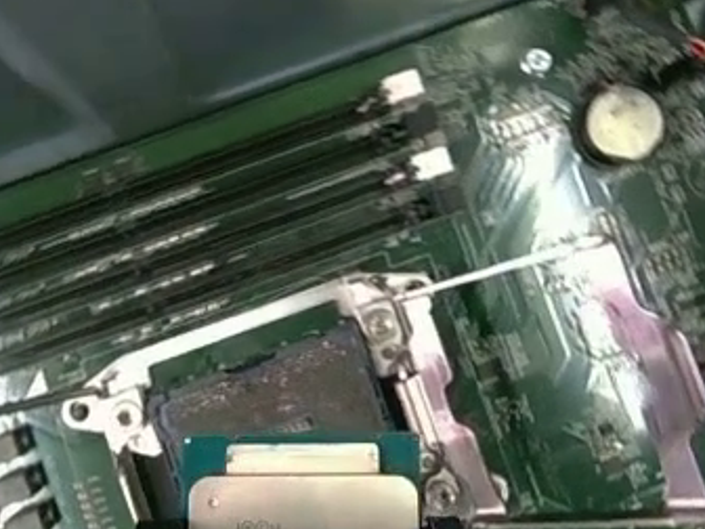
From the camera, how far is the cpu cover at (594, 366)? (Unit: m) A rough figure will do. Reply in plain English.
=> The estimated depth of the cpu cover at (594, 366) from the camera is 0.23 meters.
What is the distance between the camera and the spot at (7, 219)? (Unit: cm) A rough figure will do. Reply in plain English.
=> The range from the camera to the spot at (7, 219) is 21 centimeters.
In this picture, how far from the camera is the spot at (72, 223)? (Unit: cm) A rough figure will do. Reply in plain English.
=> From where the picture was taken, the spot at (72, 223) is about 21 centimeters away.
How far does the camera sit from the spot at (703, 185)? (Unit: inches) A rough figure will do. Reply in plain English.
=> The spot at (703, 185) lies at roughly 9 inches from the camera.
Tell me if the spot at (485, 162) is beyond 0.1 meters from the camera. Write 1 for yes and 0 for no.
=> 1
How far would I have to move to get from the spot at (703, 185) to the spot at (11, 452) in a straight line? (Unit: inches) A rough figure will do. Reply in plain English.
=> The spot at (703, 185) and the spot at (11, 452) are 8 inches apart.
